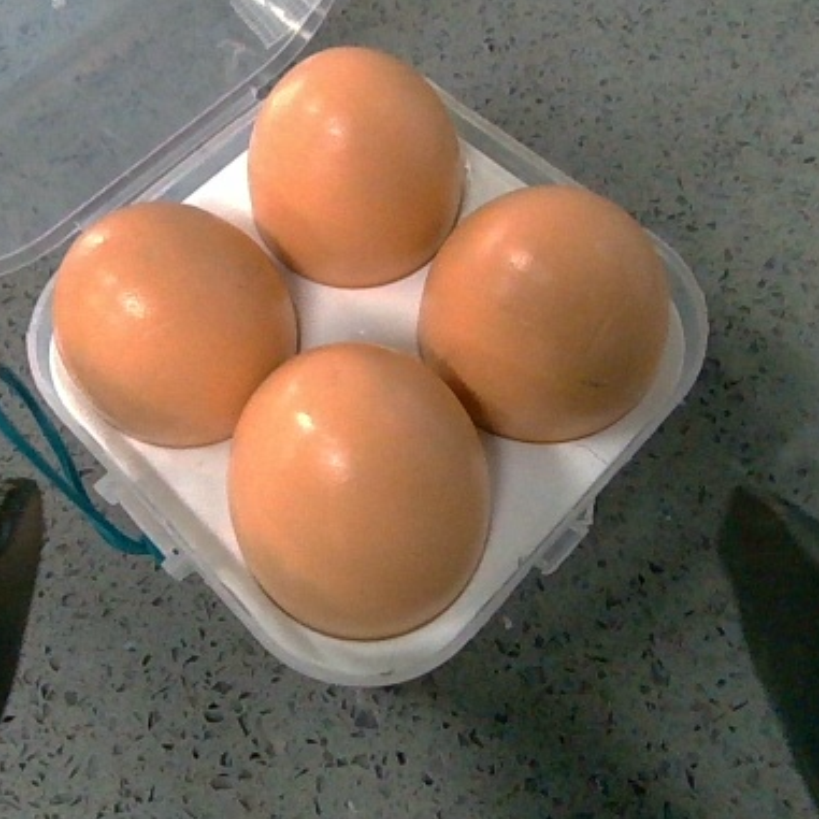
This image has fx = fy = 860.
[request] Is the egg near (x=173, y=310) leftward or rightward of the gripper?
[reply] left
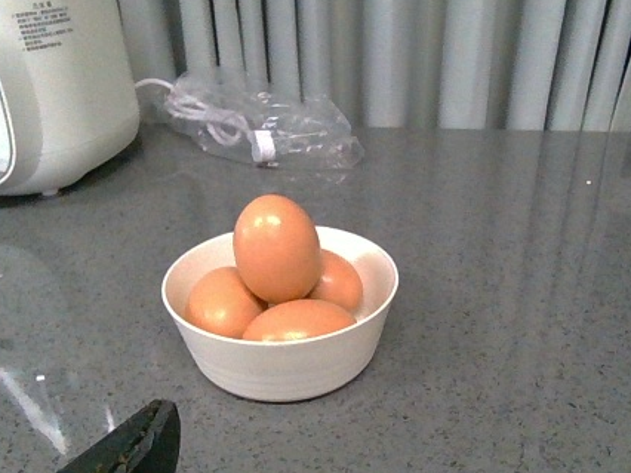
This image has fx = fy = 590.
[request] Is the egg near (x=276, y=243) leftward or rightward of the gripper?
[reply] left
